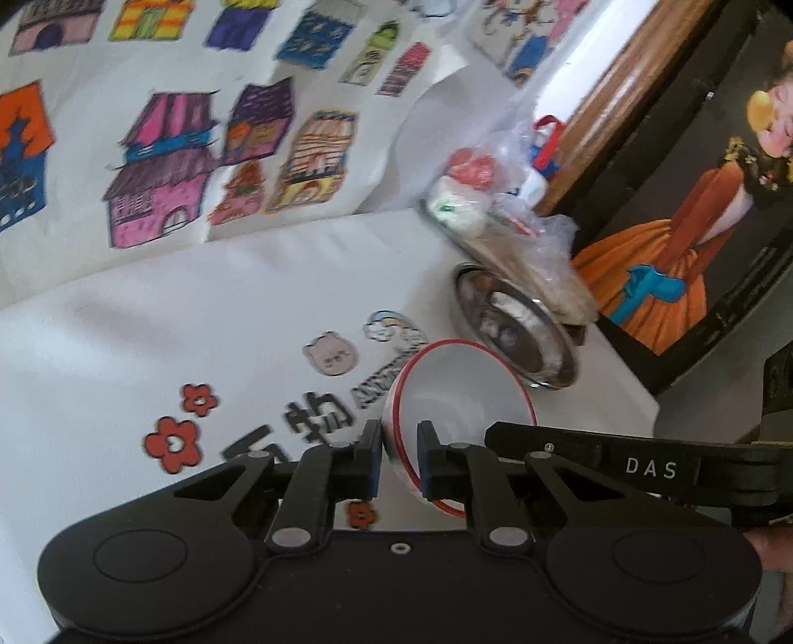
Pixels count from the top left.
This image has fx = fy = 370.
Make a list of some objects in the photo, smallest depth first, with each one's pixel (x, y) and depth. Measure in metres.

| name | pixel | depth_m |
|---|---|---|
| metal bowl | [489, 310] | 0.386 |
| clear plastic bag | [534, 251] | 0.460 |
| clear plastic bag | [499, 164] | 0.466 |

